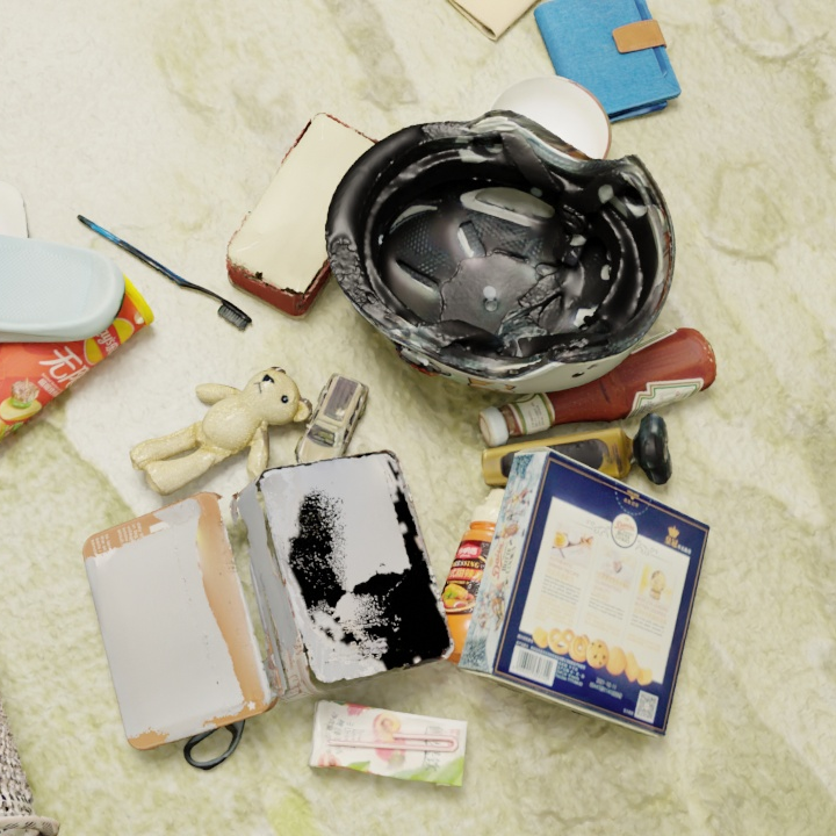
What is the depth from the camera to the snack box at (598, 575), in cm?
84.7
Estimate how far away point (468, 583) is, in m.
0.84
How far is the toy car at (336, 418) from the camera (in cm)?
91.5
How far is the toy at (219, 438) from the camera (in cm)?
89.5
